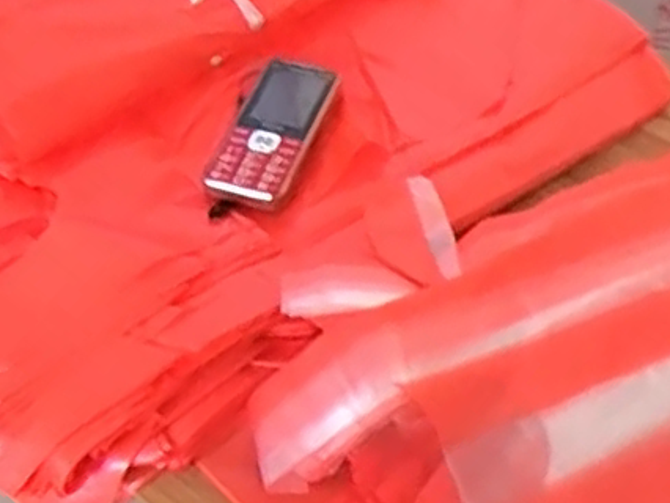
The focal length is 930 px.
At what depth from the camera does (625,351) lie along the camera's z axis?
1.516ft

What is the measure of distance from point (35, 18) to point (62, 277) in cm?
18.1

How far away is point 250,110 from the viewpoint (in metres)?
0.62

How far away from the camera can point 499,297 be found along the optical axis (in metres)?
0.49

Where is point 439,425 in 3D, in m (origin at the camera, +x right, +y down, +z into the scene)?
(0.052, 0.087, 0.460)

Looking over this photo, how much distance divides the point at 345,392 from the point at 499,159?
0.21 metres

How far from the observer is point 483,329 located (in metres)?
0.48

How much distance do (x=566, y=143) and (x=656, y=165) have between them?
0.08 metres

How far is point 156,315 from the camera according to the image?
51.8cm

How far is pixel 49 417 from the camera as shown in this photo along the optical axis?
489mm

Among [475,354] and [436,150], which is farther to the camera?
[436,150]

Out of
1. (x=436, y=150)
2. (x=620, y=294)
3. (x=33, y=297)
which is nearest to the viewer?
(x=620, y=294)

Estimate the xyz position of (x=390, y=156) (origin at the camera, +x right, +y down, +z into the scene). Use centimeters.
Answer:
(3.6, -6.1, 59.6)

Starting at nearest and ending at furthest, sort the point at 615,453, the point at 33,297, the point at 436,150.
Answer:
1. the point at 615,453
2. the point at 33,297
3. the point at 436,150

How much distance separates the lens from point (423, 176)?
23.10 inches

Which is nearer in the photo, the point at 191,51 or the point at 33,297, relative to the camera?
the point at 33,297

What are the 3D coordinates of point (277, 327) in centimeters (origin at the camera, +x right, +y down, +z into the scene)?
(-3.2, 4.3, 51.8)

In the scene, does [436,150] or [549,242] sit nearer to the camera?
[549,242]

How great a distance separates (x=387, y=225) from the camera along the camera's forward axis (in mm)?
561

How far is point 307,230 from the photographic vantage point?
568 mm

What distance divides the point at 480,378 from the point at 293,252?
5.69 inches

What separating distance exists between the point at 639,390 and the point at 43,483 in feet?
1.01

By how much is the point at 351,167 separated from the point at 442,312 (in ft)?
0.47
